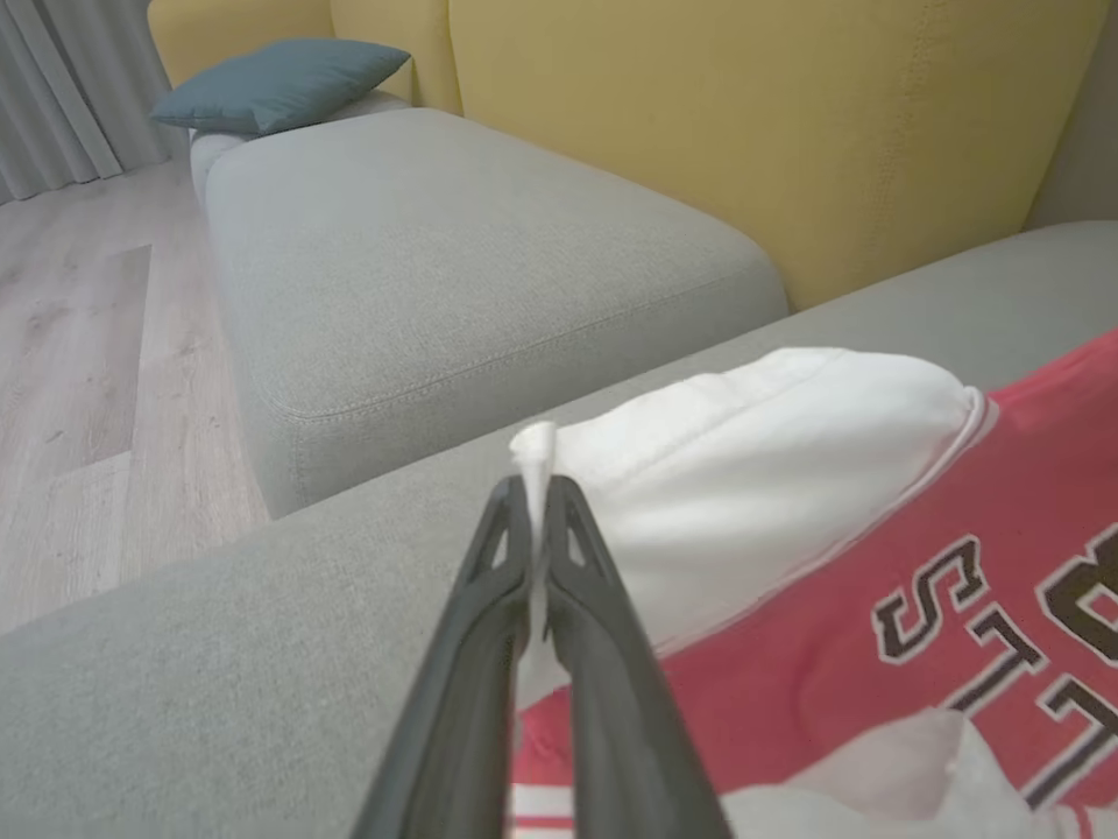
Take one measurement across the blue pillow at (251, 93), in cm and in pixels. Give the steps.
Physical size ~ 65.6 cm
Edges: (153, 117), (409, 55)
Size in pixels = sqrt((409 - 153)**2 + (117 - 55)**2) = 263 px
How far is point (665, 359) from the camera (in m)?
0.550
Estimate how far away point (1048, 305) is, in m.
0.388
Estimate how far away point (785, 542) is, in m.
0.129
